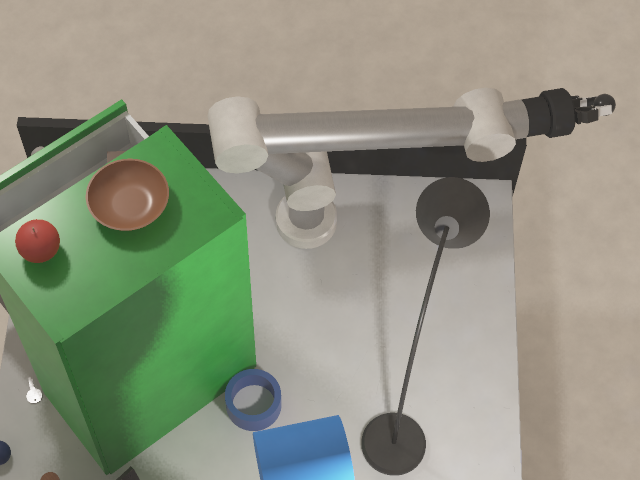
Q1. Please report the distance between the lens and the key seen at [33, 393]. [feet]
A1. 8.0

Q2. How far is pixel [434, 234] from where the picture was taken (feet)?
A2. 7.3

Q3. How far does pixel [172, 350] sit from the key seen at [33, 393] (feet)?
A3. 1.3

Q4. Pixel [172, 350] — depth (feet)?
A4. 7.0

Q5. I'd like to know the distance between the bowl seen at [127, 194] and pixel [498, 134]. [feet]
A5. 2.3

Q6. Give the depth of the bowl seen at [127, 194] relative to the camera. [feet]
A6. 6.5

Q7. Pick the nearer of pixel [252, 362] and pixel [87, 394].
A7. pixel [87, 394]

